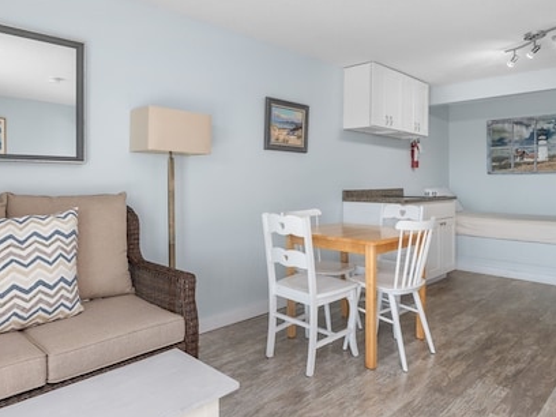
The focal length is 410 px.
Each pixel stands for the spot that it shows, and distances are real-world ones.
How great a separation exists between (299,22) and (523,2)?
1470 millimetres

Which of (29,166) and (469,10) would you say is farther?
(469,10)

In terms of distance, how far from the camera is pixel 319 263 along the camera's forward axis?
3187 mm

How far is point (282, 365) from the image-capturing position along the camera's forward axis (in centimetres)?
252

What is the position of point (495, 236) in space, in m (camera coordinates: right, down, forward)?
(2.61, 0.33, 5.12)

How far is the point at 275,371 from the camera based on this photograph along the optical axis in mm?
2446

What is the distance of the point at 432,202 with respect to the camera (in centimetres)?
458

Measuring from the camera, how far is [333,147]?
4205 mm

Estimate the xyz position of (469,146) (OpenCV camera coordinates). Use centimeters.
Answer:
(284, -93, 626)

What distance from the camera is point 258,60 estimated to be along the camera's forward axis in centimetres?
338

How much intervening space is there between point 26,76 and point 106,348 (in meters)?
1.53

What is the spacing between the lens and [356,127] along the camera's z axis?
419cm

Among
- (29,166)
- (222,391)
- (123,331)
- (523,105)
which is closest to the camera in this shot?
(222,391)

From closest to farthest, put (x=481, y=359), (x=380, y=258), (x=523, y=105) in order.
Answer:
(x=481, y=359) < (x=380, y=258) < (x=523, y=105)

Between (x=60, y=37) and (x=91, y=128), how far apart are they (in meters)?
0.53

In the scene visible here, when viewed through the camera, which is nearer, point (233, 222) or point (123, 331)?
point (123, 331)

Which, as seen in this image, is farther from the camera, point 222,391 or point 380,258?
point 380,258

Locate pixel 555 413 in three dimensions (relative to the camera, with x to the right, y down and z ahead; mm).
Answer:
(1337, 991, 2091)

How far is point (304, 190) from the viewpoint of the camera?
12.7ft

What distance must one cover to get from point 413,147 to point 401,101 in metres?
1.15

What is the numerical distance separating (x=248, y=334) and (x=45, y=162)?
70.4 inches

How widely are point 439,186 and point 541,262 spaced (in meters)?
1.83

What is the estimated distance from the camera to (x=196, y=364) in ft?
4.81
